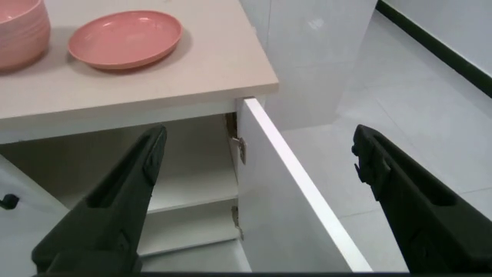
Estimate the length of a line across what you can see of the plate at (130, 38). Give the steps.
Actual size: about 16.6 cm
Edge pixels: (68, 49), (182, 30)
Apparent size = sqrt((182 - 68)^2 + (49 - 30)^2) = 116 px
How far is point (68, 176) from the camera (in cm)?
64.0
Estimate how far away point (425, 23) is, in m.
1.645
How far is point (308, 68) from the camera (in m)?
1.097
